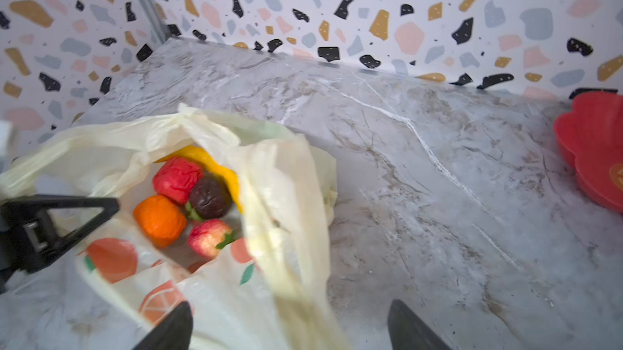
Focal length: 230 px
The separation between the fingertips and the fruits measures 30.1 centimeters.
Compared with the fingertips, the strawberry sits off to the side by 10.8 centimeters left.
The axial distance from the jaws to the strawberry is 18.0 centimeters.
